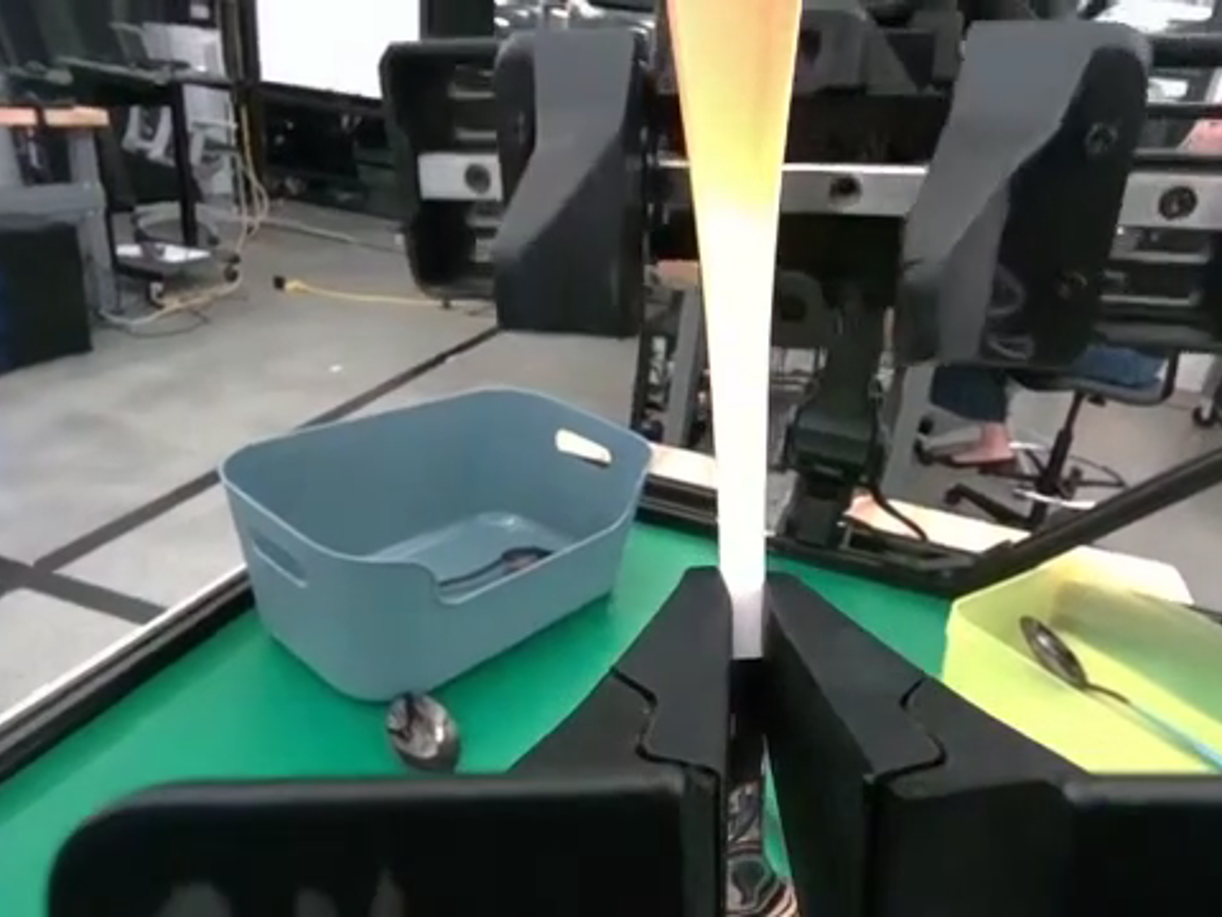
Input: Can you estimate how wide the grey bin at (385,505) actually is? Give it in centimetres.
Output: around 27.0 centimetres
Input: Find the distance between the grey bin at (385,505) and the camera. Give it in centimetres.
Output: around 63.2 centimetres
